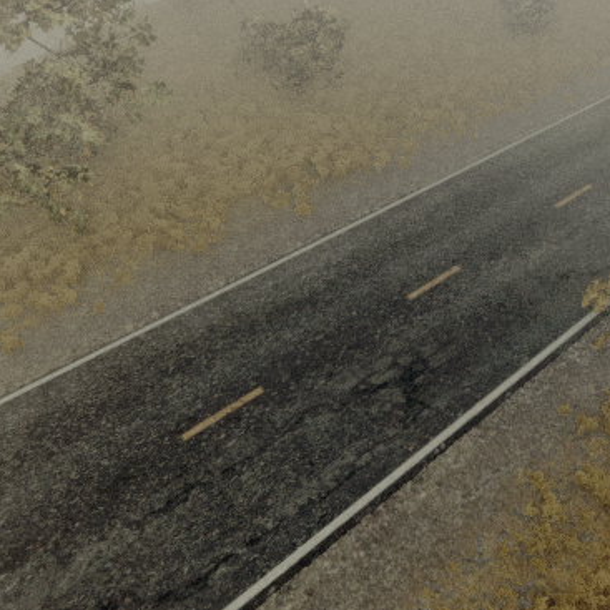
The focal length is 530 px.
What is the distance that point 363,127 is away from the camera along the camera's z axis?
71.5ft

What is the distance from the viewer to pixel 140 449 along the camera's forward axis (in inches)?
487

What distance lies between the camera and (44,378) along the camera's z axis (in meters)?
13.8

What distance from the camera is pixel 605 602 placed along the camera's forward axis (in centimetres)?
1060

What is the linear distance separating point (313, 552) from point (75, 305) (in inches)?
381

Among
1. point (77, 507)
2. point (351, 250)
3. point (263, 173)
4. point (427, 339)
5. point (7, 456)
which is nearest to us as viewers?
point (77, 507)

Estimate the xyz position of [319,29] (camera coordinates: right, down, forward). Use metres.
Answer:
(0.68, -12.31, 23.31)

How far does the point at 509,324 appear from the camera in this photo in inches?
592

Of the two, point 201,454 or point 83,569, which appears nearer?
point 83,569

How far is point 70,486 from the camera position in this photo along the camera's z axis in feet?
38.7

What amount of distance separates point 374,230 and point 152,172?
895cm

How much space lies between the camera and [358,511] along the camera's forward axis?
1162 cm

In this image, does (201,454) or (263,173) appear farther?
(263,173)

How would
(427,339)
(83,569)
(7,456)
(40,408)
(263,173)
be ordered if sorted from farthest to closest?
(263,173) > (427,339) > (40,408) > (7,456) > (83,569)

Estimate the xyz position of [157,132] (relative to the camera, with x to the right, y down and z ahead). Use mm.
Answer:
(-6140, -7220, 22084)

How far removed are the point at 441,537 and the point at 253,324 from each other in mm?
7098

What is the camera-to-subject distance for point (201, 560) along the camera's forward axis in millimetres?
10864

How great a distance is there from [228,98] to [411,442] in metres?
17.7

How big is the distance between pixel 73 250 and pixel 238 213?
5.44m

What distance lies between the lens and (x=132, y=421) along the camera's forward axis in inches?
506

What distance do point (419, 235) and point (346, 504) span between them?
9.35 meters

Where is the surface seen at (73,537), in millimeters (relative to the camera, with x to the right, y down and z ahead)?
(-4688, 4718, 11088)

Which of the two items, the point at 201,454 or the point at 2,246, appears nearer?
the point at 201,454
